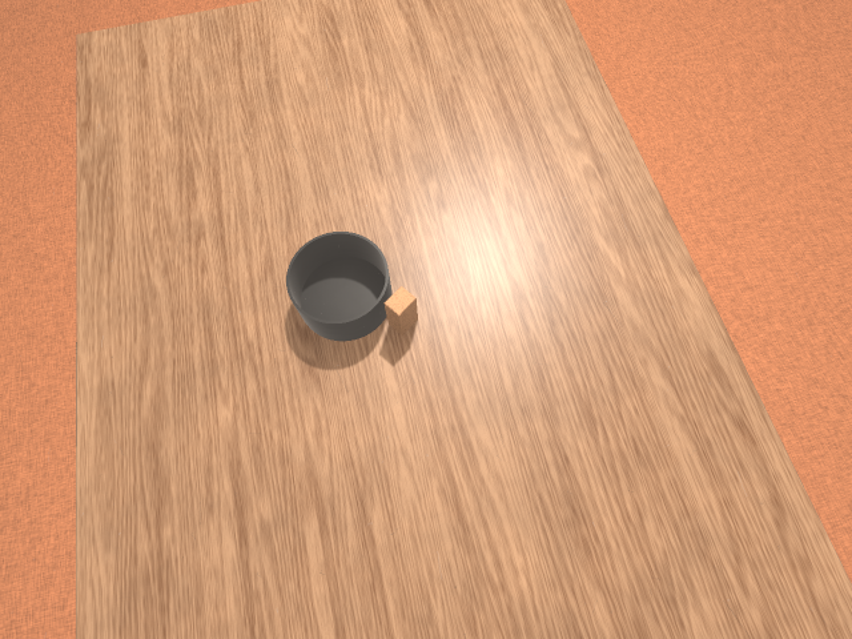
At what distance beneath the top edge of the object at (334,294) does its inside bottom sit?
~49 mm
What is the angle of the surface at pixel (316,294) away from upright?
~90 deg
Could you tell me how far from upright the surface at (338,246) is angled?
~0 deg
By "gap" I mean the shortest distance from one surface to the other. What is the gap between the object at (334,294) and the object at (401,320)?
~6 mm
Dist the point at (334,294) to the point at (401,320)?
~96 mm
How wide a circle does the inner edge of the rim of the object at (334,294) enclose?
~96 mm
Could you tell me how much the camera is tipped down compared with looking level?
~68 deg
